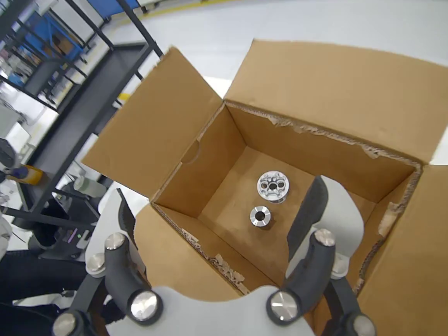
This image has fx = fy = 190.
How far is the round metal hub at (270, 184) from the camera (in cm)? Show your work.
Physical size ~ 6.0 cm
Edge pixels: (258, 180), (288, 191)
Size in pixels = sqrt((288 - 258)**2 + (191 - 180)**2) = 32 px
Distance from the camera = focal length * physical size / size in pixels = 190 * 6.0 / 32 = 35.6 cm
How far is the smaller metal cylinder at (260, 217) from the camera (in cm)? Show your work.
Physical size ~ 3.8 cm
Edge pixels: (260, 205), (260, 227)
Size in pixels = 227 - 205 = 22 px
Distance from the camera = focal length * physical size / size in pixels = 190 * 3.8 / 22 = 32.8 cm
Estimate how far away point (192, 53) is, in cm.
197.0
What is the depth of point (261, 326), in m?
0.06
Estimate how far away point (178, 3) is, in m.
2.65
